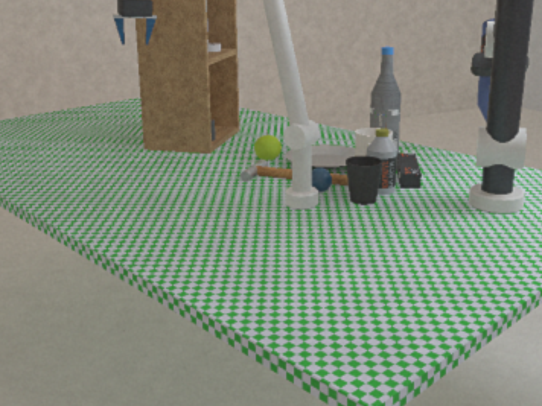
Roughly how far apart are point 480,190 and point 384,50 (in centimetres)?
43.8

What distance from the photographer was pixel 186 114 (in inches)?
71.46

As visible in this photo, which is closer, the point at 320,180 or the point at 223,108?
the point at 320,180

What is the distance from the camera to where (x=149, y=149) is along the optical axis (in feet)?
6.168

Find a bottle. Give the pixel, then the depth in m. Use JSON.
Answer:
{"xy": [388, 158], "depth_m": 1.465}

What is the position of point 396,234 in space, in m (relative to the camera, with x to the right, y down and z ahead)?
(0.239, 0.060, 1.273)

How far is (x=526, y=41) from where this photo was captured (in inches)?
48.61

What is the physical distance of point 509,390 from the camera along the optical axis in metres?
1.815

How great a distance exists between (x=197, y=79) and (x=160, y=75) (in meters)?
0.107

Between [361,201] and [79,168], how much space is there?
757 millimetres

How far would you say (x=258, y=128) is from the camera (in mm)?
2117

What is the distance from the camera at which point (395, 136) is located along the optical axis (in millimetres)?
1667

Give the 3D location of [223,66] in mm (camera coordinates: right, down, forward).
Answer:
(-148, -423, 2014)

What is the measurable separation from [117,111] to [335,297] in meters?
1.579

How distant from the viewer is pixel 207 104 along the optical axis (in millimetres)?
1789

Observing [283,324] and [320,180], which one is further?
[320,180]

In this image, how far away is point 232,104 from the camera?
6.717 feet
